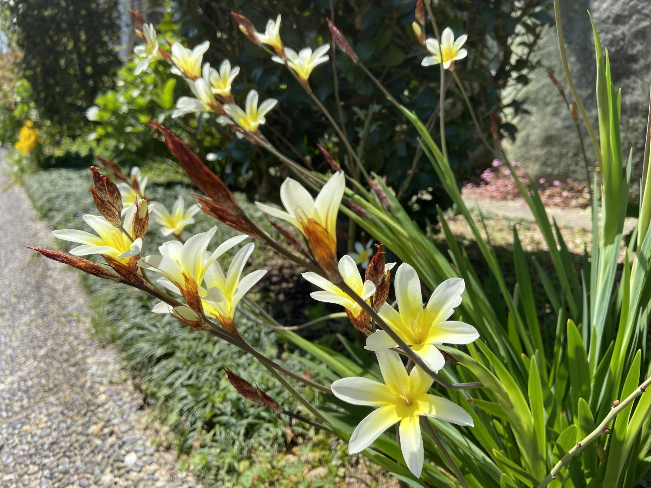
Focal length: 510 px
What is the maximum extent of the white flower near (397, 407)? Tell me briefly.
From one end to the other, the white flower near (397, 407) is roughly 6.1cm.
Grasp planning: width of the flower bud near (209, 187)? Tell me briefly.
The width of the flower bud near (209, 187) is 1.1cm.
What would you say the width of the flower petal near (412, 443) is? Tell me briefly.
The flower petal near (412, 443) is approximately 0.9cm in width.
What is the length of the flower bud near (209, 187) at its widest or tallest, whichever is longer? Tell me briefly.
The length of the flower bud near (209, 187) is about 5.6cm.
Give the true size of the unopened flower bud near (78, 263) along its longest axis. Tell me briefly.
The object referred to as the unopened flower bud near (78, 263) is roughly 3.9cm long.
